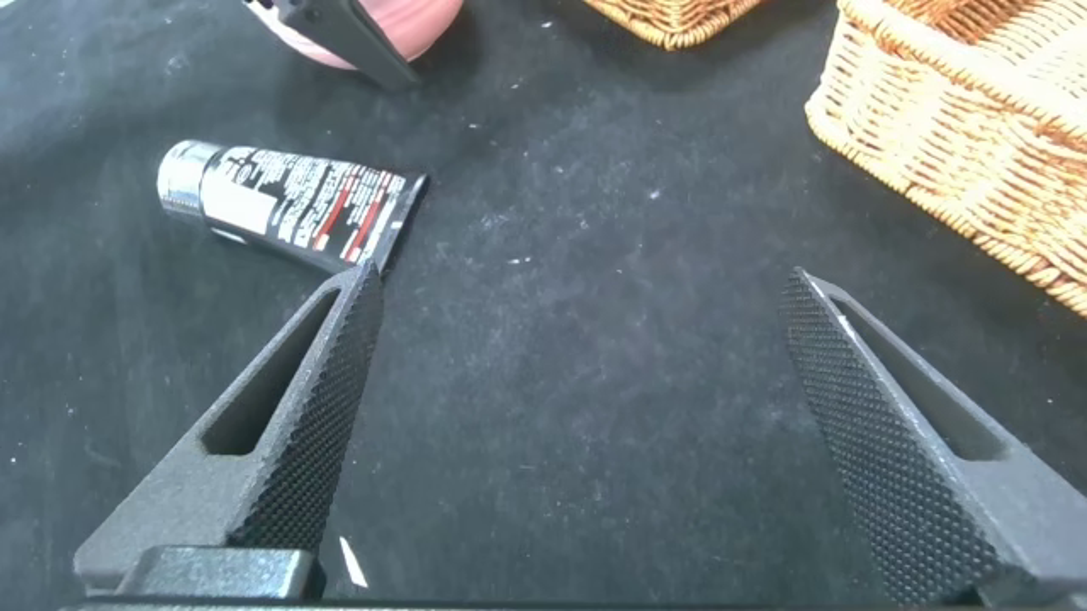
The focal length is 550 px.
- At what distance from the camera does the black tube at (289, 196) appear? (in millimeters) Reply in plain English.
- Seen from the camera, the black tube at (289, 196) lies at a depth of 285mm.
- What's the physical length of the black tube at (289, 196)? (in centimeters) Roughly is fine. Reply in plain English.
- The length of the black tube at (289, 196) is about 13cm.
